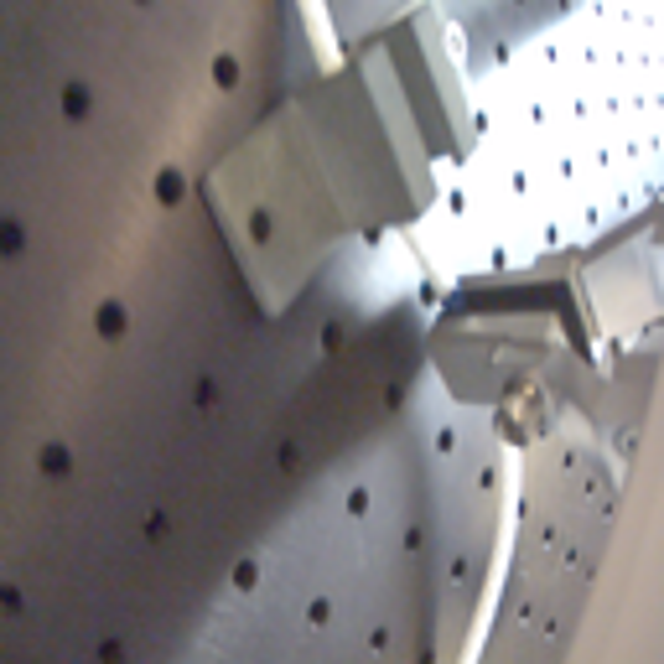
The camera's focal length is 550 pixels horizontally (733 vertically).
how far away is the spot at pixel (308,505) from the camera in this shot
Roughly is fine. Use a full sentence.
Answer: The range from the camera to the spot at pixel (308,505) is 0.13 metres.
Of the spot at pixel (142,220) and the spot at pixel (277,453), which lies nearer to the camera? Use a full sentence.
Answer: Looking at the spot at pixel (142,220) and the spot at pixel (277,453), the camera sits closer to the spot at pixel (142,220).
What is the direct line distance between the spot at pixel (277,453) and the spot at pixel (142,220)? Roughly is fine. Use a full sentence.
Answer: Taking depth into account, the spot at pixel (277,453) and the spot at pixel (142,220) are 0.05 metres apart.
